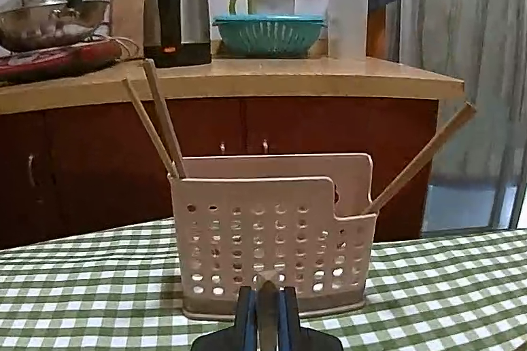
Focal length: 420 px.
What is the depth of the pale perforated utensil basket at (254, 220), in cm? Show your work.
Real size ~ 17.8 cm
Opposite edges: (177, 239), (373, 231)
Apparent size = sqrt((373 - 177)**2 + (239 - 231)**2) = 196 px
Depth = focal length * real size / apparent size = 420 * 17.8 / 196 = 38.1 cm
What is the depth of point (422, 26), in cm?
148.2
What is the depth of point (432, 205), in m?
1.78
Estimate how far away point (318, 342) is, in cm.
9.3
